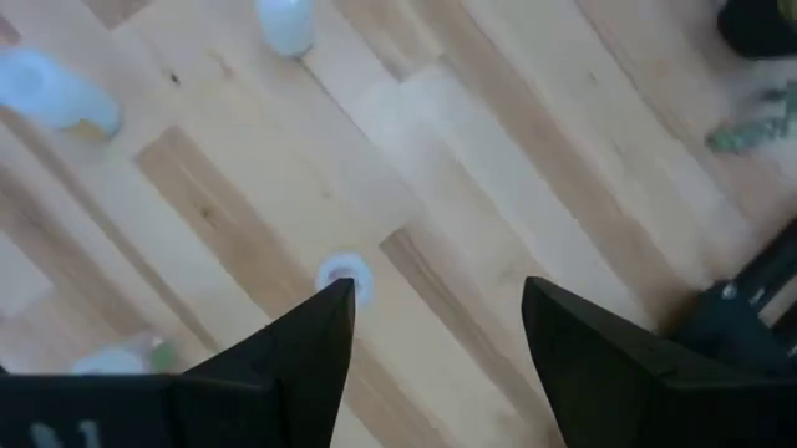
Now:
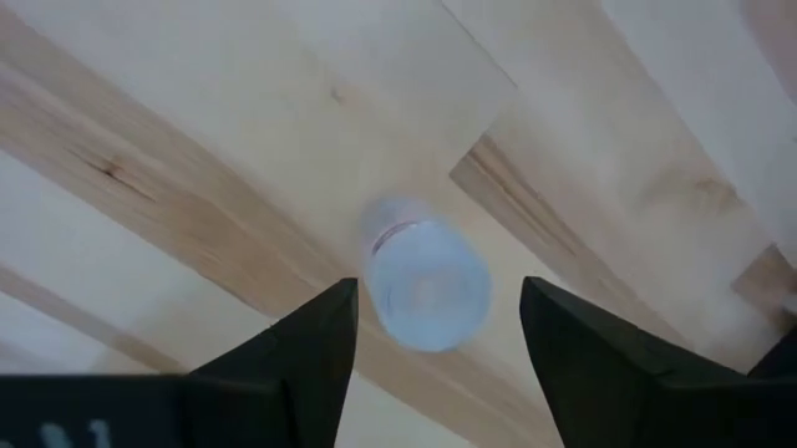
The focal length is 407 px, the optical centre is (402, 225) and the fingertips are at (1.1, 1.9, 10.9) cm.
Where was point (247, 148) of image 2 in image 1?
[277, 215]
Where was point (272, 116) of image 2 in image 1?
[293, 200]
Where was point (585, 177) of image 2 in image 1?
[463, 263]
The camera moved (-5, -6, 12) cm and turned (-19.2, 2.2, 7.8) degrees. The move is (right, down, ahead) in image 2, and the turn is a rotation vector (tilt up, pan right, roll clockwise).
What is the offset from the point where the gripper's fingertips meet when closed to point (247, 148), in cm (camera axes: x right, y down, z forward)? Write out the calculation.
Same point in image 1: (277, 215)
Lens distortion: small
With the camera's turn undone = (277, 215) rotated by (19.2, -2.2, -7.8) degrees = (241, 92)
Shift in y = 92 - 148 = -56 px
Pixels from centre = 92 - 225 = -133 px
Depth = (focal length * move down - pixels from centre * move ahead) / shift = (407 * (-6) - (-133) * 12) / (-56) = (-2442 - (-1596)) / (-56) = -846 / (-56) = 15.1 cm
Right of the camera = (x - centre x) * depth / focal length = (247 - 402) * 15.1 / 407 = -5.8 cm
Down from the camera = (y - centre y) * depth / focal length = (148 - 225) * 15.1 / 407 = -2.9 cm
Offset = (right, down, depth) - fingertips = (-5.8, -2.9, 15.1) - (1.1, 1.9, 10.9) = (-6.9, -4.8, 4.2) cm
Is that point where the fingertips would close? no
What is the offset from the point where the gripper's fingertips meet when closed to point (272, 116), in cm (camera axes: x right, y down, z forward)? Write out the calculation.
Same point in image 1: (293, 200)
Lens distortion: small
With the camera's turn undone = (293, 200) rotated by (19.2, -2.2, -7.8) degrees = (255, 72)
Shift in y = 72 - 116 = -44 px
Pixels from centre = 72 - 225 = -153 px
Depth = (focal length * move down - pixels from centre * move ahead) / shift = (407 * (-6) - (-153) * 12) / (-44) = (-2442 - (-1836)) / (-44) = -606 / (-44) = 13.8 cm
Right of the camera = (x - centre x) * depth / focal length = (272 - 402) * 13.8 / 407 = -4.4 cm
Down from the camera = (y - centre y) * depth / focal length = (116 - 225) * 13.8 / 407 = -3.7 cm
Offset = (right, down, depth) - fingertips = (-4.4, -3.7, 13.8) - (1.1, 1.9, 10.9) = (-5.5, -5.6, 2.9) cm
Is that point where the fingertips would close? no
